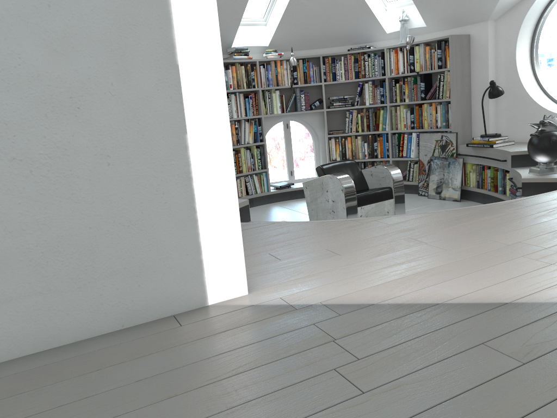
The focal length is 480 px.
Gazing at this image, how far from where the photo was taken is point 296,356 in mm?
1362

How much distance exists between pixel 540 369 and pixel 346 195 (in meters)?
3.59

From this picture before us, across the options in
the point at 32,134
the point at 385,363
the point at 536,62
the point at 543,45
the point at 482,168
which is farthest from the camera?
the point at 543,45

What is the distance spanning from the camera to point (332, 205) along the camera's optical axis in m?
4.96

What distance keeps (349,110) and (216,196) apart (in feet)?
19.1

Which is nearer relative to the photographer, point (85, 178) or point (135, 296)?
point (85, 178)

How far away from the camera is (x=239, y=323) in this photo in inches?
63.3

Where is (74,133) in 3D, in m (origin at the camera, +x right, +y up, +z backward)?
(-0.64, 0.19, -1.51)

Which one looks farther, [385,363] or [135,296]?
[135,296]

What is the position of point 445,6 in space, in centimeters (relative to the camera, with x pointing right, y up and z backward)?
(205, 230, -590)

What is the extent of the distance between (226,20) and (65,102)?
16.5 ft

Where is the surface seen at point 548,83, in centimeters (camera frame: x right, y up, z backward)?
(1288, 532, -2300)

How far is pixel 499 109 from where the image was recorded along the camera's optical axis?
603 centimetres

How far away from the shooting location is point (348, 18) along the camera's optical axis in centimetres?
660

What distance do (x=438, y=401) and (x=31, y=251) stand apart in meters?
1.23

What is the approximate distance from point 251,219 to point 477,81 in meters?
3.35

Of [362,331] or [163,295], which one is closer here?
[362,331]

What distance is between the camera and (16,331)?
150 cm

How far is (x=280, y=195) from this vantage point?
712 centimetres

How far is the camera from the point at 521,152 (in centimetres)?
508

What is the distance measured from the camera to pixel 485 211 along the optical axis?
9.04ft

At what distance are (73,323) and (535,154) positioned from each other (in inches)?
172

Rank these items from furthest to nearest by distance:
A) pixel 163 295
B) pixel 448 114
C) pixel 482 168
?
pixel 448 114, pixel 482 168, pixel 163 295
